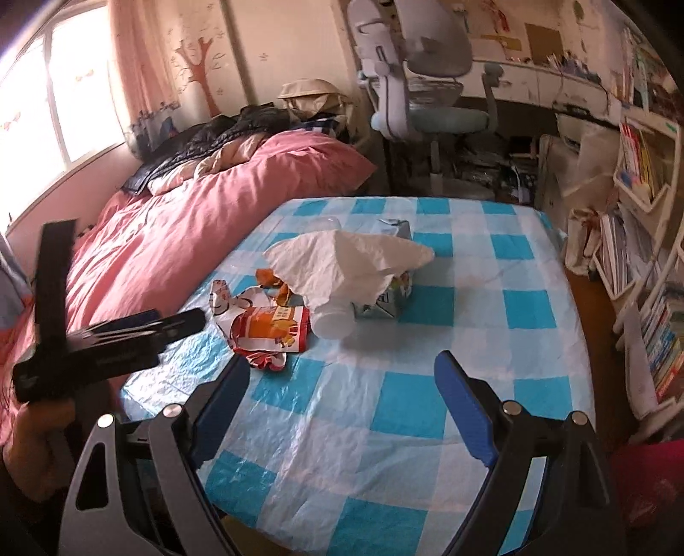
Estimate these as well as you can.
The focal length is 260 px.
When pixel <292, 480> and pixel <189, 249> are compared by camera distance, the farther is pixel <189, 249>.
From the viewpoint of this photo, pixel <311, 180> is 63.7 cm away.
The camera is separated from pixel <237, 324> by 26.1 cm.
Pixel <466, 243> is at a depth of 31.8 cm.
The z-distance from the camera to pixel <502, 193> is 124.2 cm.
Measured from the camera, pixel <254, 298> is 31.4 cm away.
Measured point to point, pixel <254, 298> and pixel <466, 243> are 28.4 cm apart.
